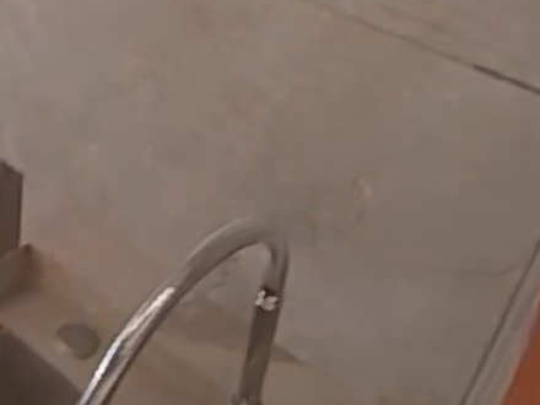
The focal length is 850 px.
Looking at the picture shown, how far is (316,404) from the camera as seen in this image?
0.714 m

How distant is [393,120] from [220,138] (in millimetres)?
140

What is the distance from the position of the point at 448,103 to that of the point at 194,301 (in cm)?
30.3

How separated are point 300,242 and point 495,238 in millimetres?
141

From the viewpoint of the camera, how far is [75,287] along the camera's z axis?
0.781 metres

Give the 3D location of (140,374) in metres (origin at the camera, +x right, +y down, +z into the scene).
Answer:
(-0.107, 0.141, 0.711)

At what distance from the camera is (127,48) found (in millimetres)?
662

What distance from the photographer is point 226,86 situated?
63.1 centimetres

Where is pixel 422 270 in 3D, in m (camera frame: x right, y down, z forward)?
(0.095, 0.043, 0.616)

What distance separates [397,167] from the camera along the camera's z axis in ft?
1.925

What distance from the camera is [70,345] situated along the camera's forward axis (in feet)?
2.362

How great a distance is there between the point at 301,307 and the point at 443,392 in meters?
0.111

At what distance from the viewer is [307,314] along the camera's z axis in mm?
703

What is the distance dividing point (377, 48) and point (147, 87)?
199 millimetres

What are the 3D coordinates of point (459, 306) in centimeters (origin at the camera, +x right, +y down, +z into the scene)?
(11.6, 6.4, 61.1)

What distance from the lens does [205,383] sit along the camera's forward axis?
713mm

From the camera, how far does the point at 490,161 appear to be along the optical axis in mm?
546
